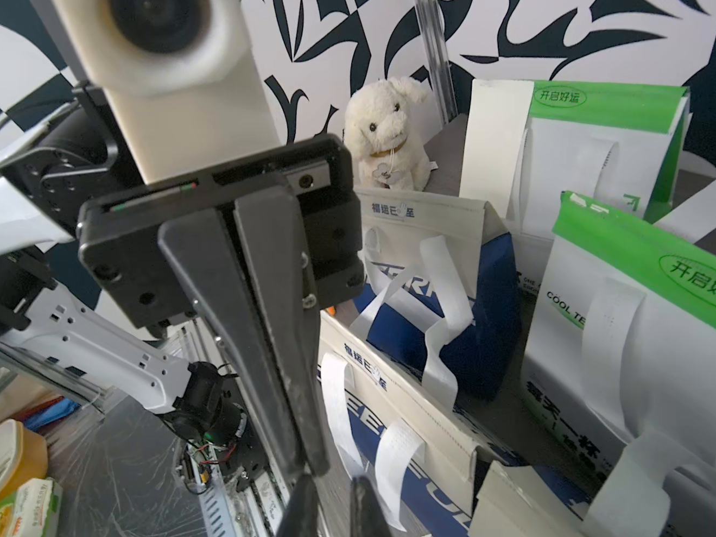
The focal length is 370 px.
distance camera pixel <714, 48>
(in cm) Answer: About 48.3 centimeters
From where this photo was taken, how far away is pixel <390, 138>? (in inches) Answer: About 25.7 inches
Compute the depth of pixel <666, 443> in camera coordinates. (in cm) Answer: About 23.0 centimeters
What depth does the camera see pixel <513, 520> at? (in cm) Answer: About 18.4 centimeters
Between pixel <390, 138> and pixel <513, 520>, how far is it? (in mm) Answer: About 575 millimeters
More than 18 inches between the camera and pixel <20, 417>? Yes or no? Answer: Yes
